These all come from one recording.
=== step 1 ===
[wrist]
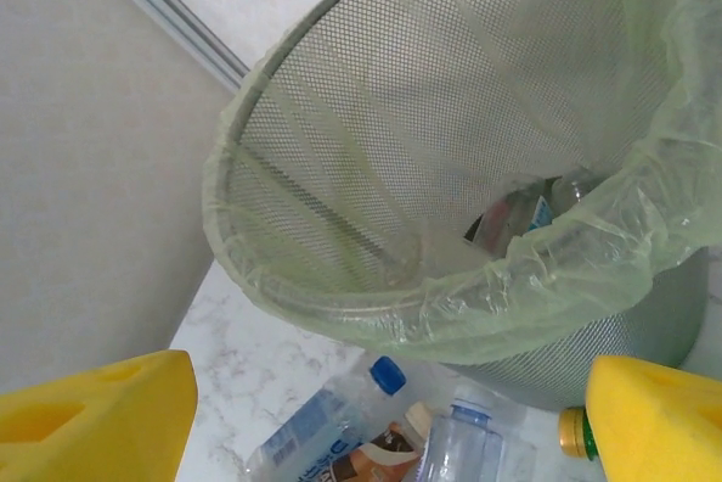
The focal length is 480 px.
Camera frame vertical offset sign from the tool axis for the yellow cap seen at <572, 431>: down
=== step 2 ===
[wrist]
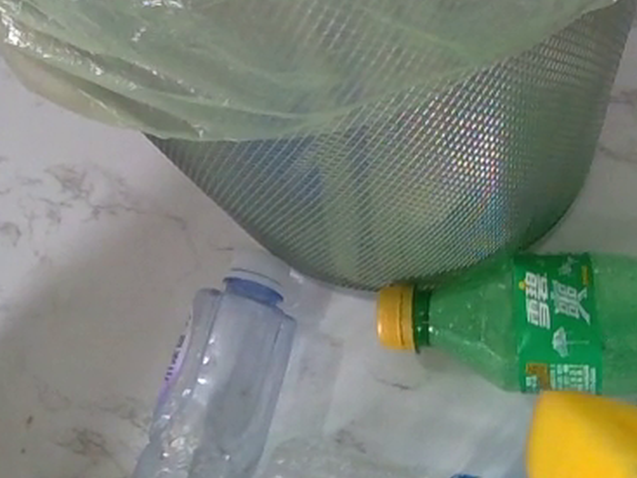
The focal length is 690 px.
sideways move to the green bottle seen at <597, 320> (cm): 14.0 to the right
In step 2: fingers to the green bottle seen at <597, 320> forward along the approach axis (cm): 15.1
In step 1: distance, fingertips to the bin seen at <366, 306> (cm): 7.1
